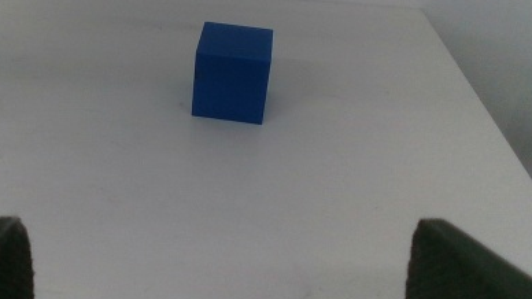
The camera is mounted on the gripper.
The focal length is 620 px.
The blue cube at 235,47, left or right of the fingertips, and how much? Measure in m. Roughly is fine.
right: 0.02
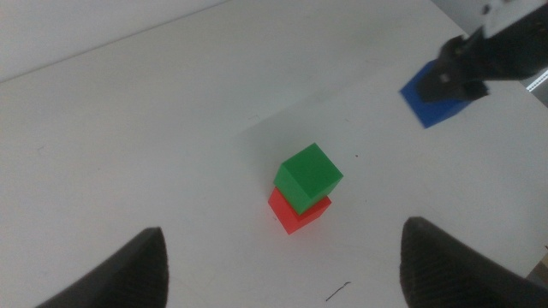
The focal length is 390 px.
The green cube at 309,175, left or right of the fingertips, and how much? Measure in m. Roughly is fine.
right: 0.03
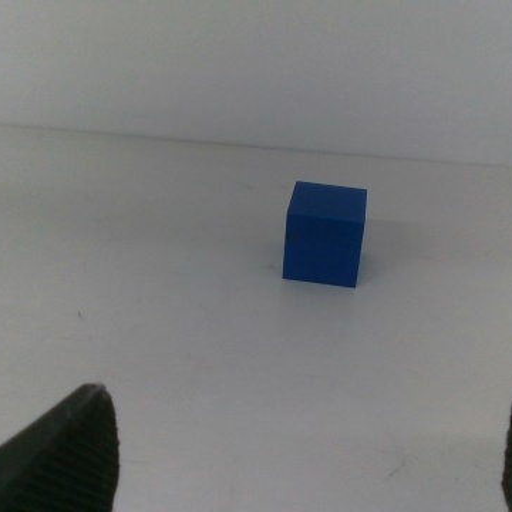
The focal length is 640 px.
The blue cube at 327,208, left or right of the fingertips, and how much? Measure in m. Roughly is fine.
right: 0.02
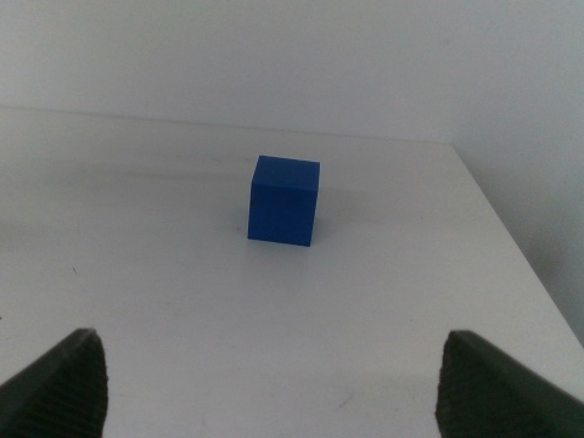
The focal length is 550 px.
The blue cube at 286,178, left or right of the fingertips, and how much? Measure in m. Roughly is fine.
right: 0.02
